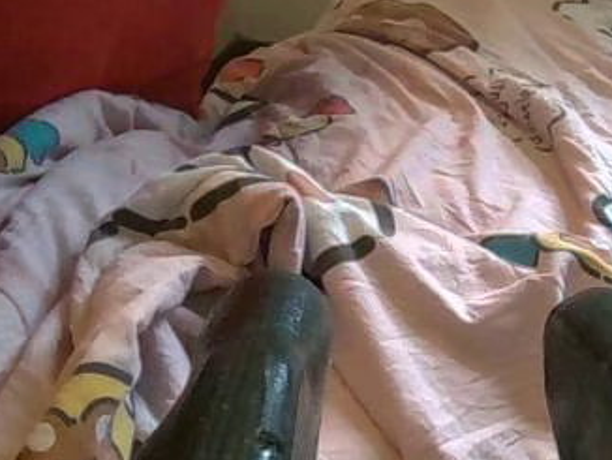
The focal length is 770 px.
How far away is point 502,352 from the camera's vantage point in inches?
14.67

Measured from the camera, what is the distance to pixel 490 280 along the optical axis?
15.51 inches

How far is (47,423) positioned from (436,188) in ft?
1.218

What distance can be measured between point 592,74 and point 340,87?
30.1 cm

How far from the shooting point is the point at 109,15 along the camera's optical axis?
1.710ft

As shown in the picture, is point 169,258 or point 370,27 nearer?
point 169,258

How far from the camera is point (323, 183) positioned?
0.541 metres

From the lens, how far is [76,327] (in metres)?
0.308

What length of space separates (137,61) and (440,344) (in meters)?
0.353

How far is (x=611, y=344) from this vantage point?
3.05 inches

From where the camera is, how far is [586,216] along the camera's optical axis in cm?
54.8

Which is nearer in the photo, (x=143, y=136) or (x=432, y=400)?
(x=432, y=400)

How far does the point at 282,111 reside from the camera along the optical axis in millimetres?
680

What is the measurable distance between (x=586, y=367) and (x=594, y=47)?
87.1 centimetres

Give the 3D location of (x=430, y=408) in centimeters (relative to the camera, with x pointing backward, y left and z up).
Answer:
(-34.1, -5.8, -8.3)

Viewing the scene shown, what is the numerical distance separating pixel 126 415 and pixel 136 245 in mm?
108

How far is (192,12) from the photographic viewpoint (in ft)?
2.072

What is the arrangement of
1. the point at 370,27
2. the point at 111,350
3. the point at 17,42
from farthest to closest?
the point at 370,27, the point at 17,42, the point at 111,350

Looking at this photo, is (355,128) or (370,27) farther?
(370,27)

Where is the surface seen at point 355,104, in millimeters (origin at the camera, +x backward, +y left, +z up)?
(-661, -44, 108)

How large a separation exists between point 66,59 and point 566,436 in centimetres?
47.5

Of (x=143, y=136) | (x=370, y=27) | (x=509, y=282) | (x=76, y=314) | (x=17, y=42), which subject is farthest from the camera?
(x=370, y=27)

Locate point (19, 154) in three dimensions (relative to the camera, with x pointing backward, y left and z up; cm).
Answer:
(-45.7, 16.4, 4.2)
